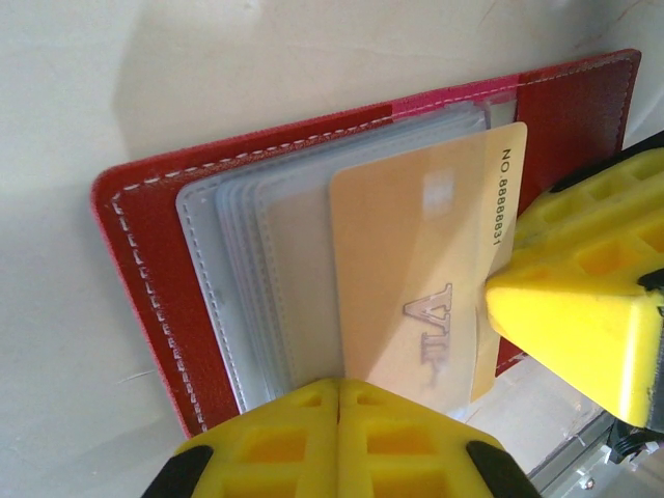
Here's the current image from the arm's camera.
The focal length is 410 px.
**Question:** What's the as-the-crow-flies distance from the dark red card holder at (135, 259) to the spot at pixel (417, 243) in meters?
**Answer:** 0.056 m

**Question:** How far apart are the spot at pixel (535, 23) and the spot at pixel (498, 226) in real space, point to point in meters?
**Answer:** 0.053 m

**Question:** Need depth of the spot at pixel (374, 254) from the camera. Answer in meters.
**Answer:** 0.084 m

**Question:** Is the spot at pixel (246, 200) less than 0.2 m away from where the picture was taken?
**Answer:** Yes

